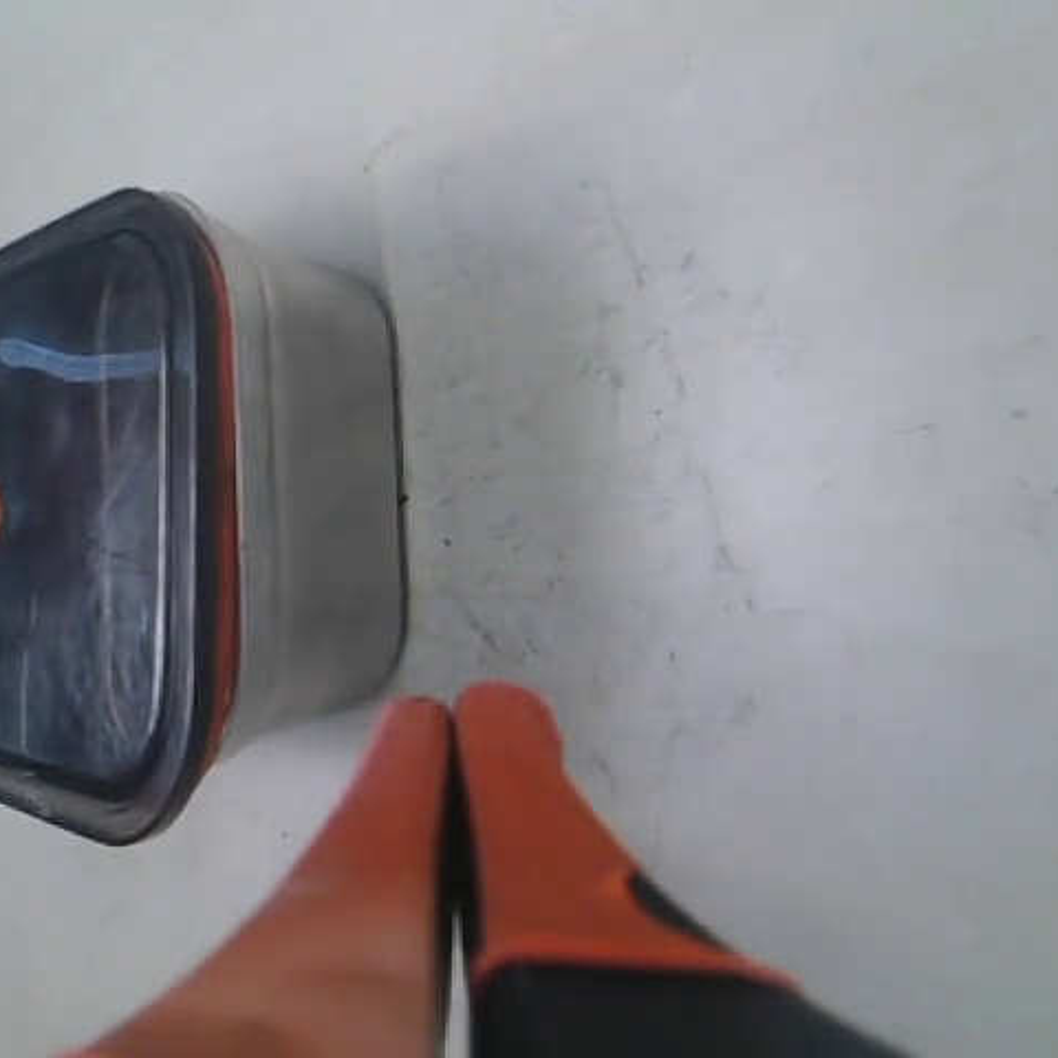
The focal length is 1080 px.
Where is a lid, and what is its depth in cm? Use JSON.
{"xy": [42, 516], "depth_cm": 27.2}
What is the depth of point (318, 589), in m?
0.257
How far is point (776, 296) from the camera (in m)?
0.217
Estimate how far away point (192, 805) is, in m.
0.372
